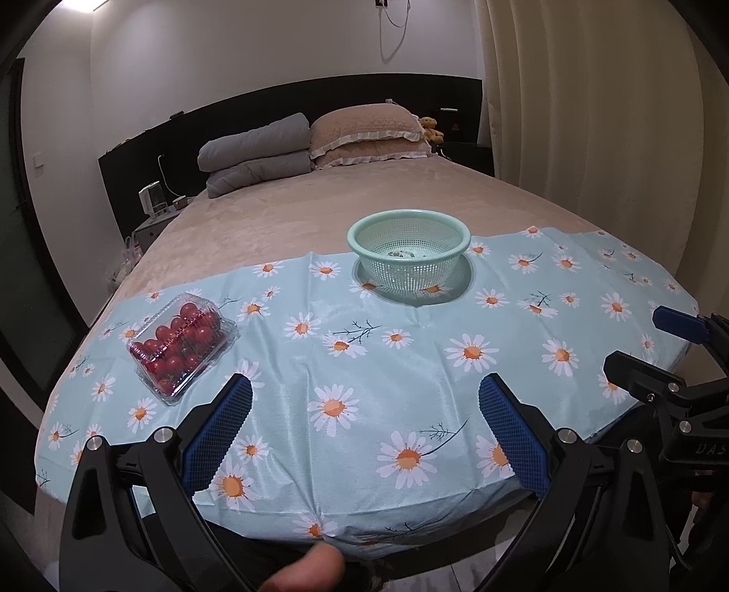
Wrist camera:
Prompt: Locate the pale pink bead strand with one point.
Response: Can't see any pale pink bead strand.

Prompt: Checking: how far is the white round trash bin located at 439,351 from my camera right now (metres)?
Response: Not in this picture.

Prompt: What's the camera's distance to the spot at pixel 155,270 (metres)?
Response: 0.661

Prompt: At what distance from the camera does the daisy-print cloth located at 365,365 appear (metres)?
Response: 0.337

